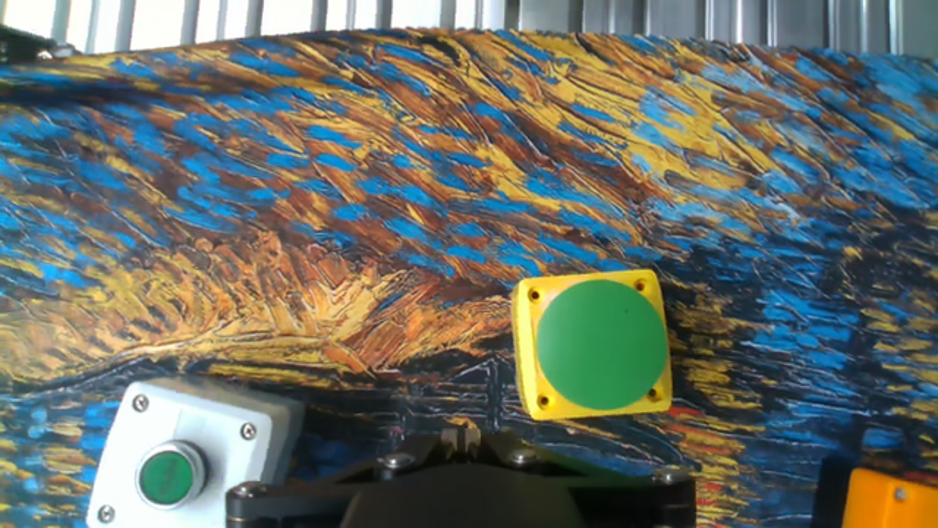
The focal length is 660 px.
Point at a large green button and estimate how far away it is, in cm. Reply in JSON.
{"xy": [601, 329], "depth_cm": 30.6}
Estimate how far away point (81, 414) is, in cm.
38.2
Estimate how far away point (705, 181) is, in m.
0.403
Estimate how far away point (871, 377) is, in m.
0.389
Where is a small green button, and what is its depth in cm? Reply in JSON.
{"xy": [167, 474], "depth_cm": 29.7}
